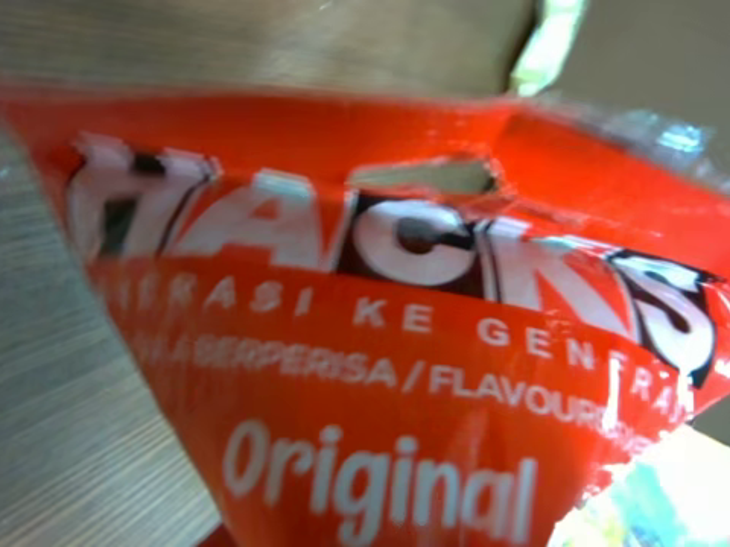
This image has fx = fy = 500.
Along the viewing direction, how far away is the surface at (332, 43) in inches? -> 9.5
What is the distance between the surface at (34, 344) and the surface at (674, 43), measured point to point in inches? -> 31.4
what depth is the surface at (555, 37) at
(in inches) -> 20.2
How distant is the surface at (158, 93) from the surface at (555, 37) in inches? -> 18.7
